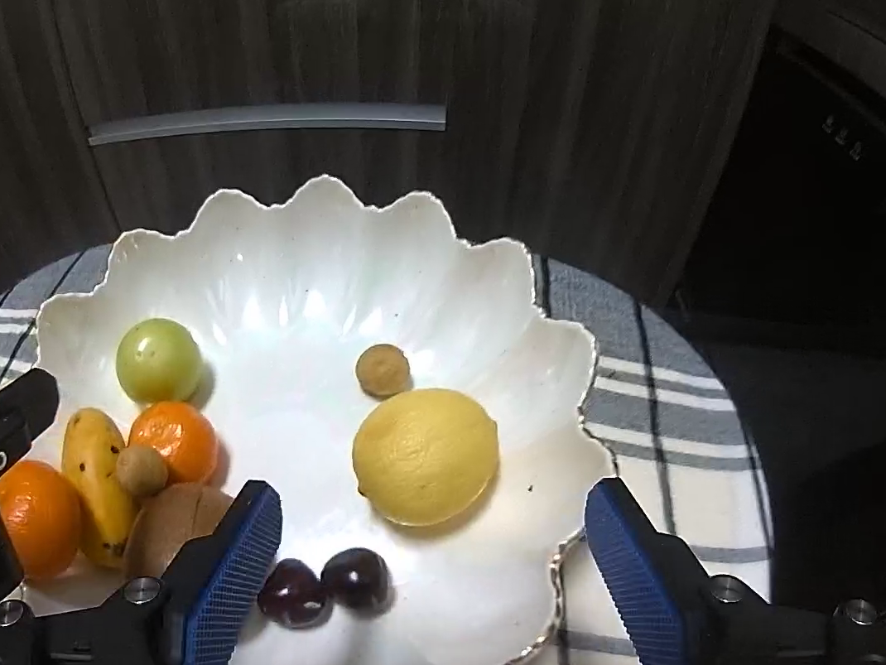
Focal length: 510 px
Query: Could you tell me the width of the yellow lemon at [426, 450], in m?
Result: Approximately 0.058 metres
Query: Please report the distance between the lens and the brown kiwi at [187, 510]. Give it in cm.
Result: Approximately 17.3 centimetres
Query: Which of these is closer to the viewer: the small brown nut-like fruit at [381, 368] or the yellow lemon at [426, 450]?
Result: The yellow lemon
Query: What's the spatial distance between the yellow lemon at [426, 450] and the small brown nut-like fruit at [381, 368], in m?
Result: Approximately 0.073 metres
